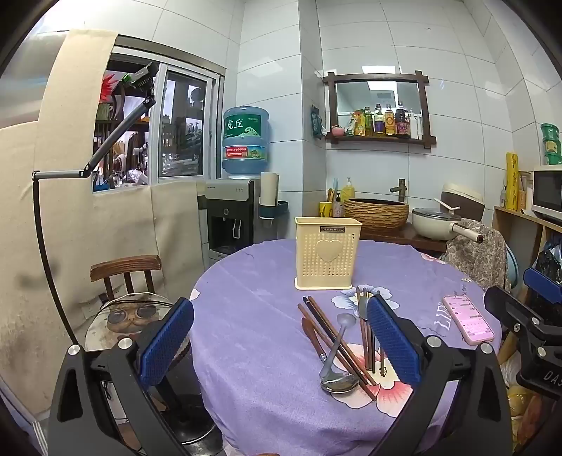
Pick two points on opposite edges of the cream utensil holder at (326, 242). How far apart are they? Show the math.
Actual size ~ 13.0 cm
Opposite edges: (296, 253), (355, 253)
Size in the image = 355 - 296 = 59 px
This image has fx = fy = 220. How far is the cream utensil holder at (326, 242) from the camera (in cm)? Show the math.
Depth = focal length * actual size / size in the image = 220 * 13.0 / 59 = 48.5 cm
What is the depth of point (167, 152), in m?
0.997
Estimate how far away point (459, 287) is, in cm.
41.8
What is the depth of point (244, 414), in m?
0.185
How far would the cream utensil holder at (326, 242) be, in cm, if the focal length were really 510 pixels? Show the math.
Depth = focal length * actual size / size in the image = 510 * 13.0 / 59 = 112.4 cm
